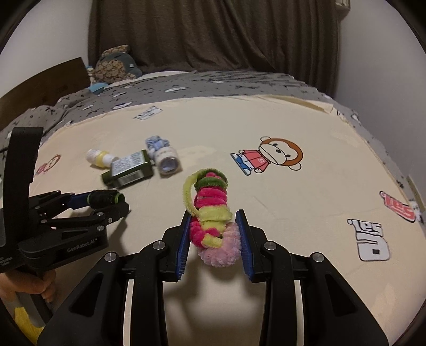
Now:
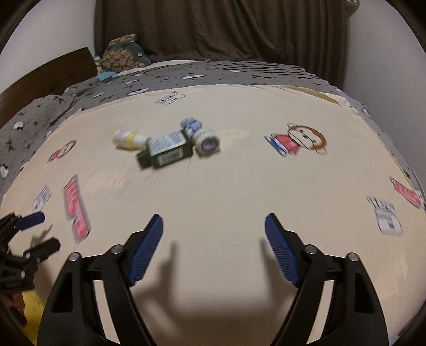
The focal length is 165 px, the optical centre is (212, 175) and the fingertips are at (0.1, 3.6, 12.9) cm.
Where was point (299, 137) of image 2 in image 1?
[271, 152]
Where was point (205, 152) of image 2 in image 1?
[165, 172]
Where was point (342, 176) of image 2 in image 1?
[318, 196]
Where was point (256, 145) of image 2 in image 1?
[220, 163]
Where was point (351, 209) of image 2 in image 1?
[325, 237]
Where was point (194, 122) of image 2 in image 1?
[158, 141]
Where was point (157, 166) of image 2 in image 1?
[119, 186]
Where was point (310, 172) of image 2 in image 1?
[276, 193]
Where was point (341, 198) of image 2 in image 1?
[313, 224]
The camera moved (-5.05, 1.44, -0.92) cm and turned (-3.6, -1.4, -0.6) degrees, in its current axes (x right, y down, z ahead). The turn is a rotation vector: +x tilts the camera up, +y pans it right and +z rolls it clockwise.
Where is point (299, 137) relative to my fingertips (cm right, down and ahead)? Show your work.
Match in image 1: (271, 152)
Lens distortion: too large to triangulate
Depth by eye: about 25.2 cm
Right of the camera: about 15.0 cm
Down from the camera: about -6.6 cm
From the fingertips = (right, down, depth) - fingertips = (15.0, -6.6, 25.2) - (0.1, 3.6, 12.9) = (14.9, -10.2, 12.3) cm
If I closed now, would that point be between the fingertips? no
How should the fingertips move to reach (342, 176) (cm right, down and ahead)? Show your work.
Match in image 1: (318, 196)
Lens distortion: too large to triangulate
Depth by eye: about 18.3 cm
Right of the camera: about 18.7 cm
Down from the camera: about 0.1 cm
From the fingertips = (right, down, depth) - fingertips = (18.7, 0.1, 18.3) - (0.1, 3.6, 12.9) = (18.6, -3.5, 5.4) cm
If I closed now, would that point be between the fingertips? no
